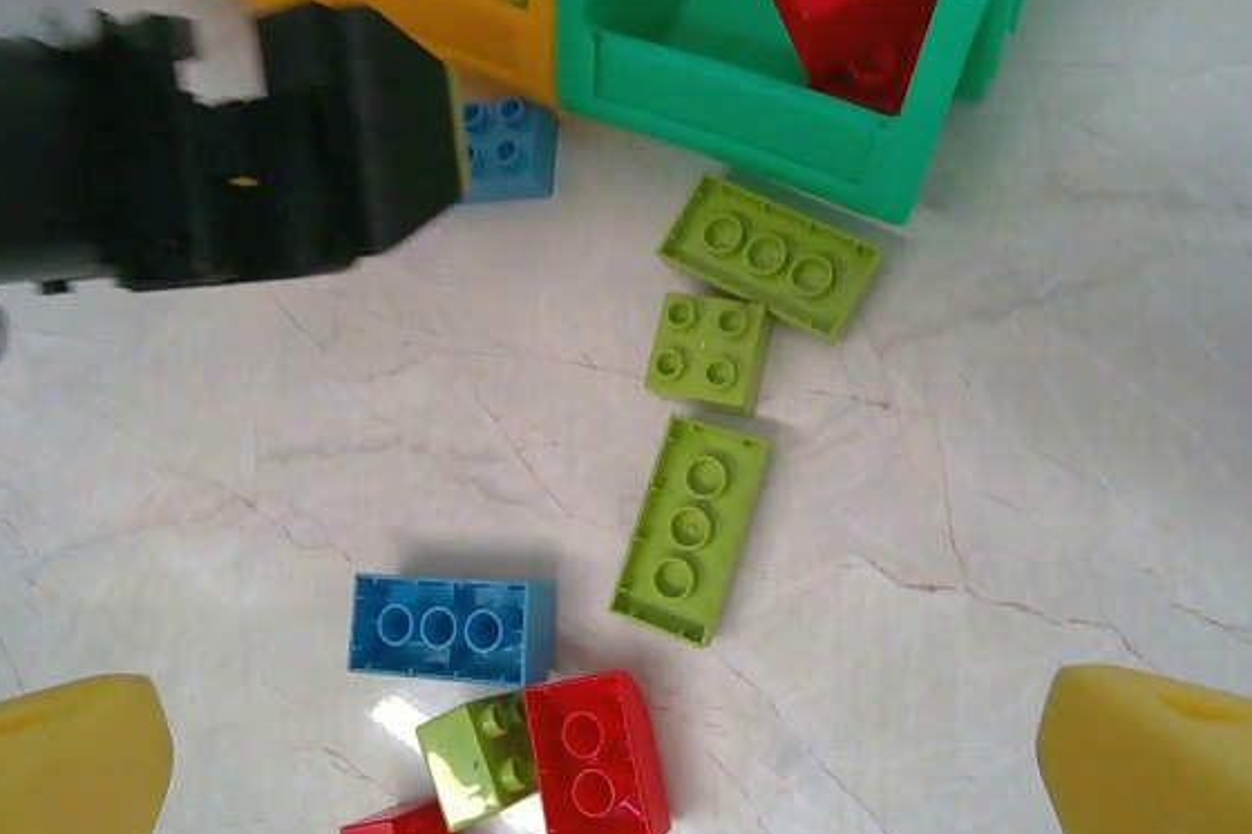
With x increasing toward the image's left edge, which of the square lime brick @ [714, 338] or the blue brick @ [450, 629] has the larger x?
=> the blue brick
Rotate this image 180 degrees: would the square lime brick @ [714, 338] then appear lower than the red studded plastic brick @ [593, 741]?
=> yes
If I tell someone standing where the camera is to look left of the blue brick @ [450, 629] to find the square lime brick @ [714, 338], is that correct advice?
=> no
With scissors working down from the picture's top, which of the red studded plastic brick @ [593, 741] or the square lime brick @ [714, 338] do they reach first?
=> the square lime brick
